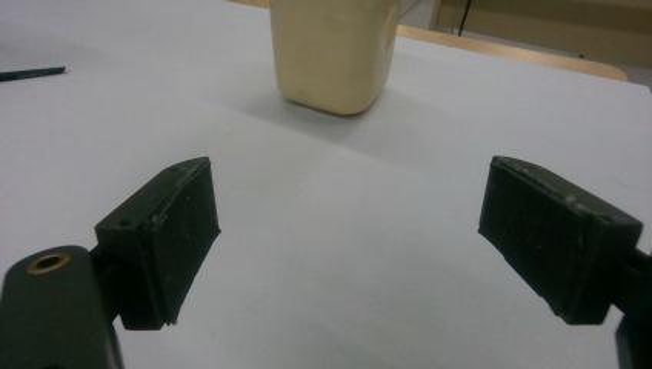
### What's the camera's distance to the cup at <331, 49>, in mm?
Roughly 235mm from the viewpoint.

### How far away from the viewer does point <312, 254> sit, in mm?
It's 180mm away.

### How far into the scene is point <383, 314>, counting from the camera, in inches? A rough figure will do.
It's roughly 6in from the lens.

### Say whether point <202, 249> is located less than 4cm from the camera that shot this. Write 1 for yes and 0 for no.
0

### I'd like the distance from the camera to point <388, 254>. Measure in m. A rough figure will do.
0.18m.

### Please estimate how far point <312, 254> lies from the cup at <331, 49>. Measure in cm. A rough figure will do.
Best guess: 14cm.

